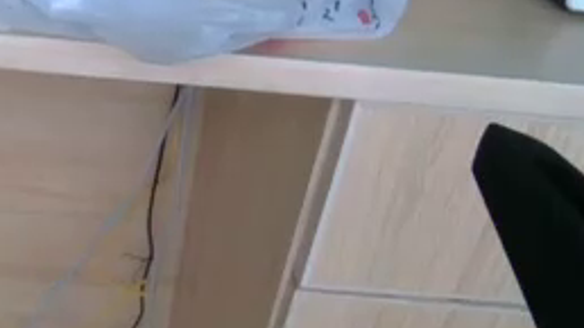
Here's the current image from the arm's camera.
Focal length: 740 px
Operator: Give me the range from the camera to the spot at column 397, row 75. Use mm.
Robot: That's 375 millimetres.
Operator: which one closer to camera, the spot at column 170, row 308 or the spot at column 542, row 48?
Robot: That's the spot at column 542, row 48.
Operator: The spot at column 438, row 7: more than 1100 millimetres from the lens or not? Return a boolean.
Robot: False
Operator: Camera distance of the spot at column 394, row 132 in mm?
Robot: That's 400 millimetres.
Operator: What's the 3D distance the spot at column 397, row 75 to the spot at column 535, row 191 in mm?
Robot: Looks like 256 millimetres.
